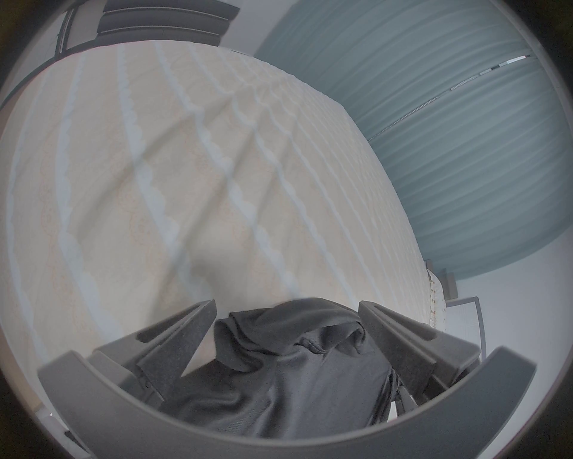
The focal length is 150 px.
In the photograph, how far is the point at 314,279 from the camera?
0.177m

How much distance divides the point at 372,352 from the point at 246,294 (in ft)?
0.822

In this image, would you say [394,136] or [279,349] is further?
[394,136]

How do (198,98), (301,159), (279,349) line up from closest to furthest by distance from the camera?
(279,349) → (198,98) → (301,159)

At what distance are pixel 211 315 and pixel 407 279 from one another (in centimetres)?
64.7

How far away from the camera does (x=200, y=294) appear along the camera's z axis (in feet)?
0.334

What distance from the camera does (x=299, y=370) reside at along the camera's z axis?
0.364ft

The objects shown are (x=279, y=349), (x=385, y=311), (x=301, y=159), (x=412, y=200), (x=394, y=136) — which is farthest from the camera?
(x=412, y=200)

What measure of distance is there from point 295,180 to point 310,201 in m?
0.037

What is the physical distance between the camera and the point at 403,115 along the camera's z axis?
2.755 feet

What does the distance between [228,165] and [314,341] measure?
0.655 ft

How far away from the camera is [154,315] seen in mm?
77

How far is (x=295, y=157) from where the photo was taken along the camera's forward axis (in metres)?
0.236

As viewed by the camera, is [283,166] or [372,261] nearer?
[283,166]

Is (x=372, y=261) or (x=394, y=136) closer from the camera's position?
(x=372, y=261)

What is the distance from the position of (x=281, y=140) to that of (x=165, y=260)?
0.227 meters

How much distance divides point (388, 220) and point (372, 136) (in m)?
1.010

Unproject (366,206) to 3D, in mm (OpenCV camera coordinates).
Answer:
(211, -58, 372)

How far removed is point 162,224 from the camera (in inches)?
3.90

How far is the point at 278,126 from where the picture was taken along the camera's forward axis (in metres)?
0.240

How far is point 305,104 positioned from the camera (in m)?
0.383

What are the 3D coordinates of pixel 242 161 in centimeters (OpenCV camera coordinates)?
(-5.0, -7.7, 16.5)

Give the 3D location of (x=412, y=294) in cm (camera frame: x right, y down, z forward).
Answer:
(50.6, 26.0, 47.8)
